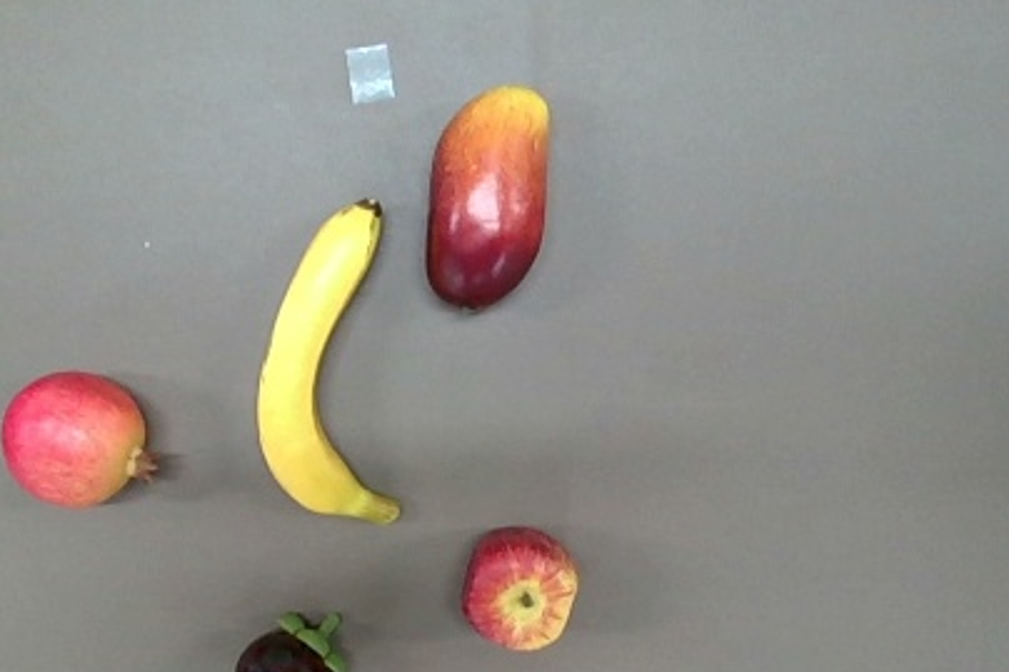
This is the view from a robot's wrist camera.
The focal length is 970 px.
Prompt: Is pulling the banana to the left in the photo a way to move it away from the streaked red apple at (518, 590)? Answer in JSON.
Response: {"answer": "yes"}

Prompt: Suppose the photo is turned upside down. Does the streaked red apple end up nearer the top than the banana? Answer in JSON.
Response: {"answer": "yes"}

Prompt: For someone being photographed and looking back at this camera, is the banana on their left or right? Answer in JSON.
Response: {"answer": "right"}

